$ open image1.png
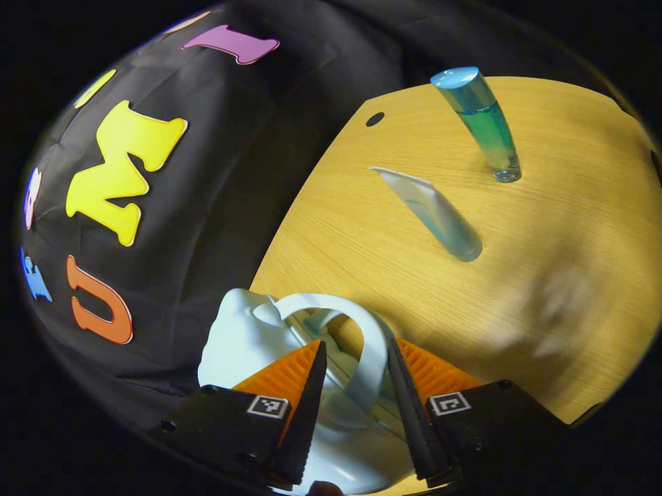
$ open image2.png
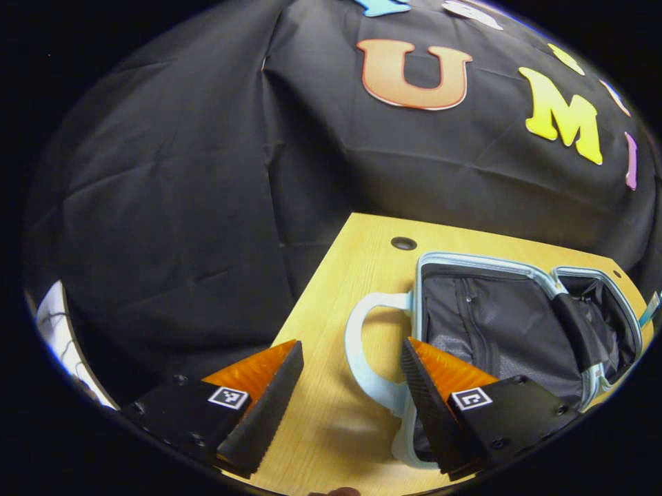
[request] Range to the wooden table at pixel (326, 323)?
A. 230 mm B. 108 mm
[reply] A. 230 mm
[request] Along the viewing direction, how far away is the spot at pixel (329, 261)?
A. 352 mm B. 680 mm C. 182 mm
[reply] A. 352 mm
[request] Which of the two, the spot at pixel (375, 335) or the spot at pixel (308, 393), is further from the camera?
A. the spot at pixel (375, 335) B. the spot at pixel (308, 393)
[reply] A. the spot at pixel (375, 335)
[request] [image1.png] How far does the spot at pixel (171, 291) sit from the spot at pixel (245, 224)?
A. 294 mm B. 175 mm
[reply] A. 294 mm
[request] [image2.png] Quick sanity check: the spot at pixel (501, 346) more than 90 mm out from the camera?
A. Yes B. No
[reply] A. Yes
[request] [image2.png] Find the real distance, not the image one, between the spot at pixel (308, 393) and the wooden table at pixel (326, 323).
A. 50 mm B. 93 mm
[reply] B. 93 mm
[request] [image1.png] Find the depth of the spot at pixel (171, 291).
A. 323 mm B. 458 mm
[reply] B. 458 mm
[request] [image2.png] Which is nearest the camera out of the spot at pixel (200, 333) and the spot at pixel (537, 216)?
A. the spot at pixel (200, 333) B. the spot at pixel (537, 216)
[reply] B. the spot at pixel (537, 216)
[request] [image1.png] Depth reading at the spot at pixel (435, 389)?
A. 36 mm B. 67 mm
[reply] B. 67 mm
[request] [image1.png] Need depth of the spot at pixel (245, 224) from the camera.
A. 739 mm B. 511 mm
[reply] B. 511 mm
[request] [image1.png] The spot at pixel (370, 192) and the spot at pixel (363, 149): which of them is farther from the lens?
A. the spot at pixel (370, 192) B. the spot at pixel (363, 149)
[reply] B. the spot at pixel (363, 149)
